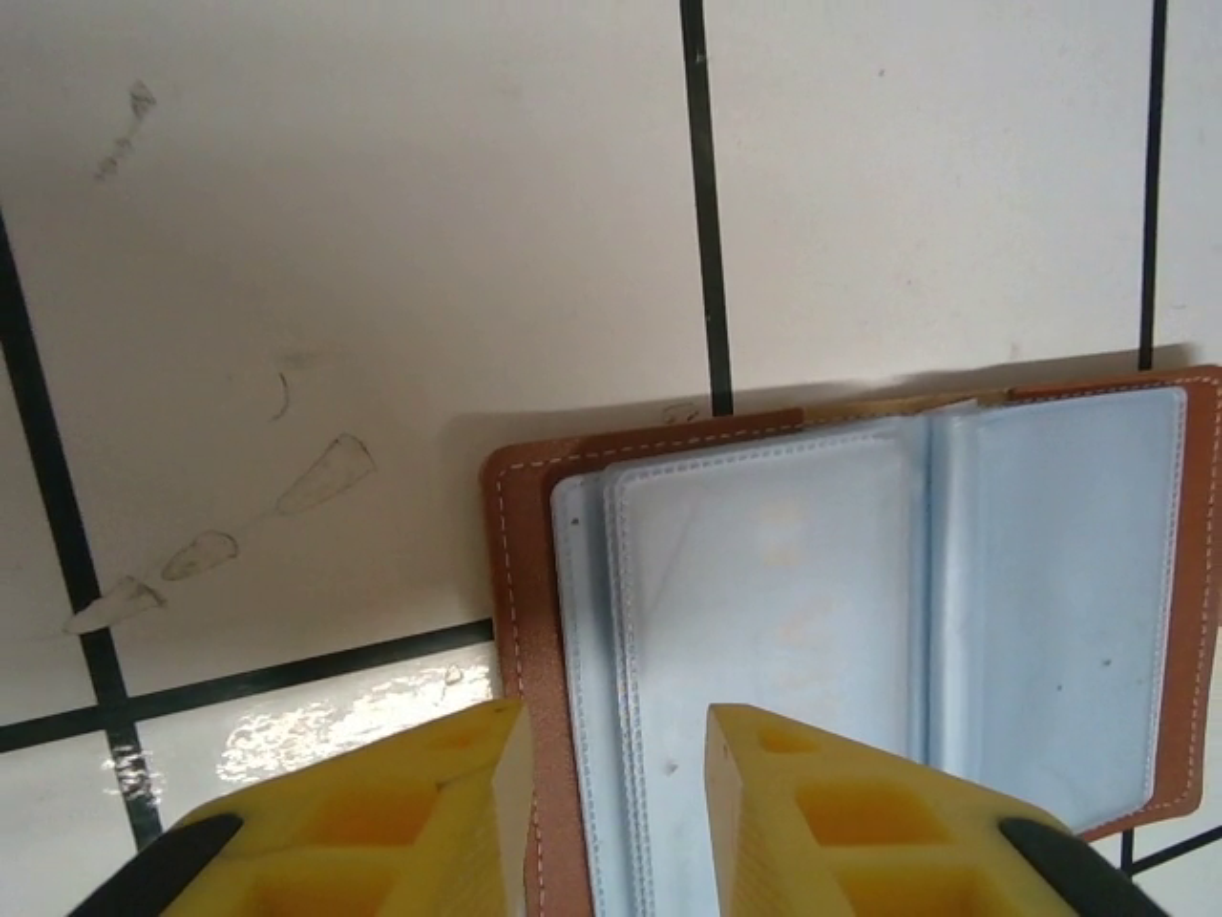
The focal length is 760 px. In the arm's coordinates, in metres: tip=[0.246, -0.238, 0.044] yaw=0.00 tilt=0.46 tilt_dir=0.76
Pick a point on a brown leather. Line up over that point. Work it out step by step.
Brown leather: at (520, 476)
Spot straight below the gripper: (559, 656)
Gap right in the image ≈ -0.005 m
Gap up in the image ≈ 0.028 m
Image right, in the arm's axes = (cos(yaw), sin(yaw)) = (cos(0.00), sin(0.00)) = (1.000, 0.000)
Image up, in the arm's axes = (-sin(yaw), cos(yaw)) = (0.000, 1.000)
Move = gap right * image right + gap up * image up = -0.005 * (1.000, 0.000) + 0.028 * (0.000, 1.000) = (-0.005, 0.028) m
New position = tip + move = (0.246, -0.238) + (-0.005, 0.028) = (0.241, -0.210) m
Length of the move = sqrt((-0.005)^2 + 0.028^2) = 0.028 m
Already lined up (within 0.02 m)? 0.028 >= 0.02, so no
